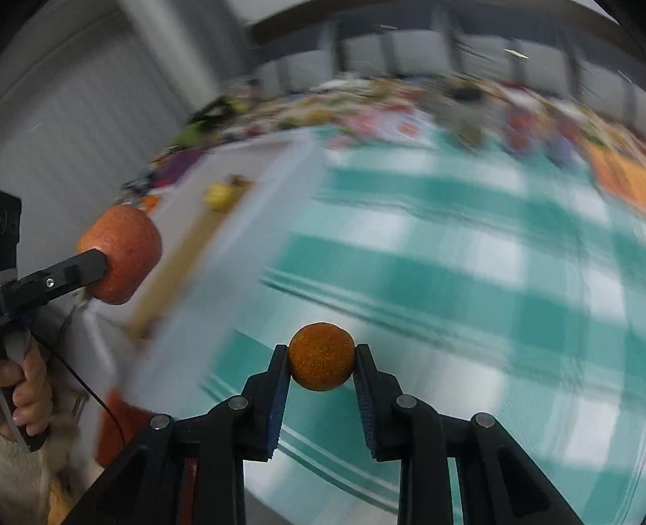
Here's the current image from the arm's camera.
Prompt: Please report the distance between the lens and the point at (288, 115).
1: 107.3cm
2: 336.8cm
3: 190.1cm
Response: 1

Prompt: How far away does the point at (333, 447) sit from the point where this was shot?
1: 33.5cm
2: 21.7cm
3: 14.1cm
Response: 2

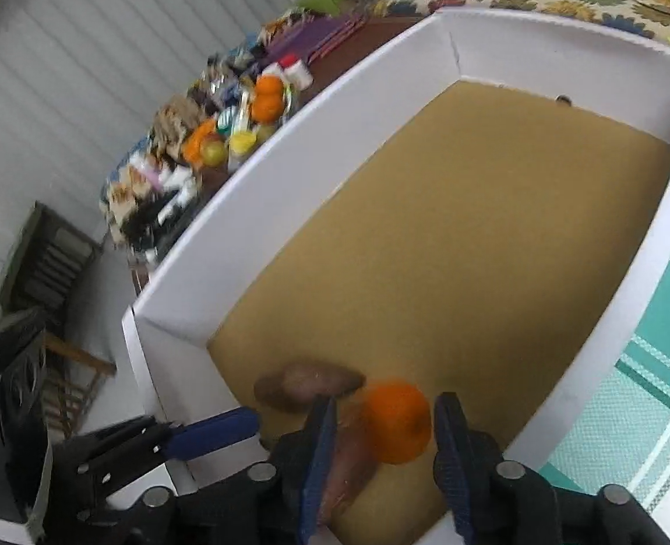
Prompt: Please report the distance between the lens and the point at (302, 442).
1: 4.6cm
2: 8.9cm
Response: 2

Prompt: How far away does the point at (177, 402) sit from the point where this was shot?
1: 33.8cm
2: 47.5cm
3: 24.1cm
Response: 3

